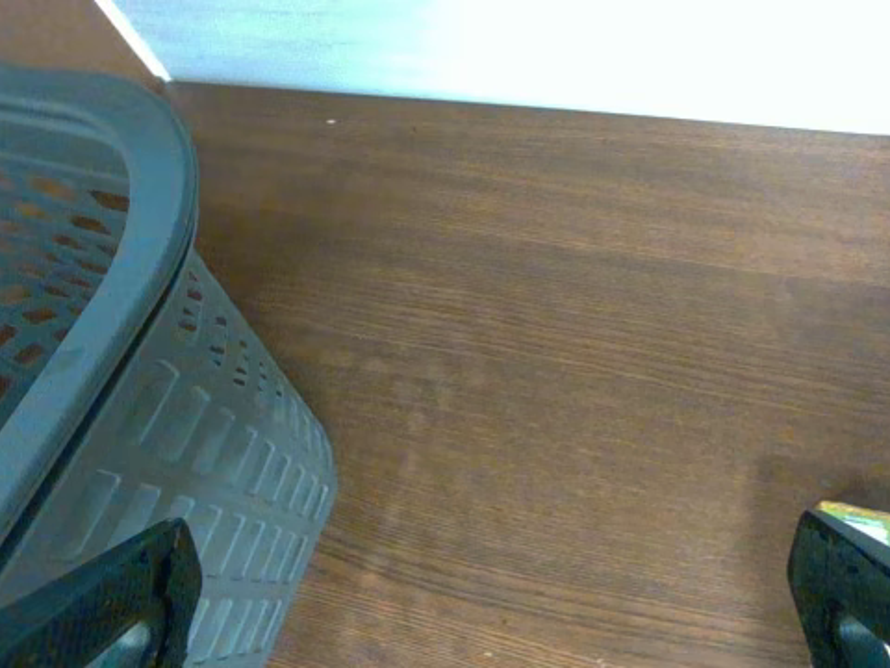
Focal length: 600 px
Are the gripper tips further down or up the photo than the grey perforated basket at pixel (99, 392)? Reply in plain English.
In the photo, the gripper tips appear further down.
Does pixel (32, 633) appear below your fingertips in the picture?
Yes.
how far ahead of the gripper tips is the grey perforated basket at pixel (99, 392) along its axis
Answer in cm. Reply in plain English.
The grey perforated basket is 5.5cm ahead.
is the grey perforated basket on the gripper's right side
no
